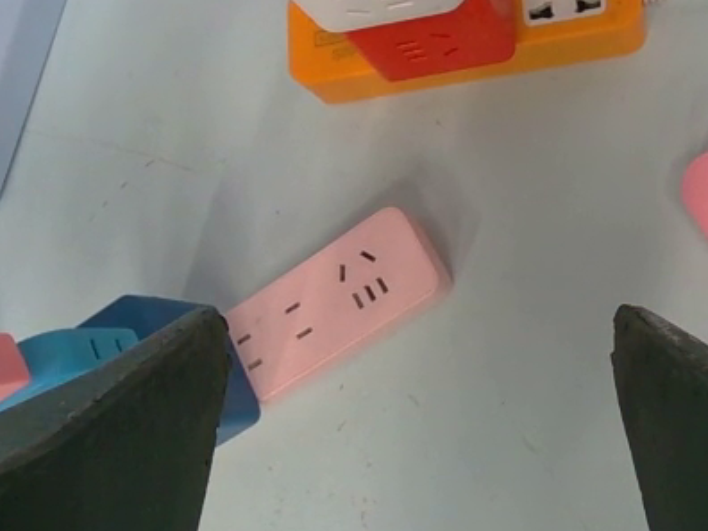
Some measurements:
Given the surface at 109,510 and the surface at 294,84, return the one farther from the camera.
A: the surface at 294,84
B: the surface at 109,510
A

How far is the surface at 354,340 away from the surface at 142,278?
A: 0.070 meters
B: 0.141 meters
B

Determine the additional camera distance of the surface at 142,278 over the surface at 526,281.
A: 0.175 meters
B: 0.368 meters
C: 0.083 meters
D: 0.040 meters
C

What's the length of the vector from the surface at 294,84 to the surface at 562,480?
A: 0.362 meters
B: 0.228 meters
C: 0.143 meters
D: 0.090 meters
B

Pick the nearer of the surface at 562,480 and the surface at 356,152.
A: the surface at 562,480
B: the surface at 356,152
A

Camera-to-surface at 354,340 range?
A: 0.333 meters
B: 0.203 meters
A

